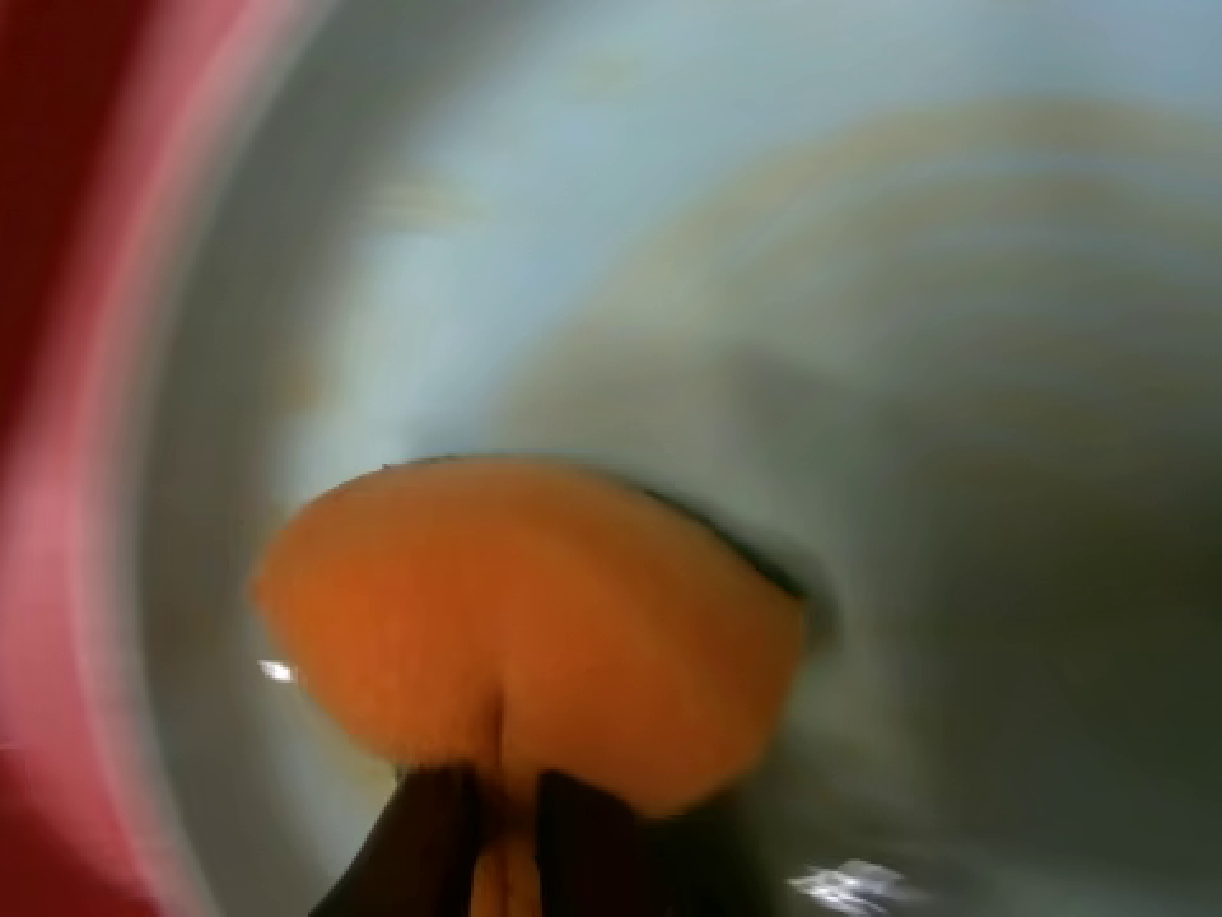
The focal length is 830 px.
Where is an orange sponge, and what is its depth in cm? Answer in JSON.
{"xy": [530, 627], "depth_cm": 8.5}
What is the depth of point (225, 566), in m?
0.108
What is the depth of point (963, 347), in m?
0.091
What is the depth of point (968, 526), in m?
0.095
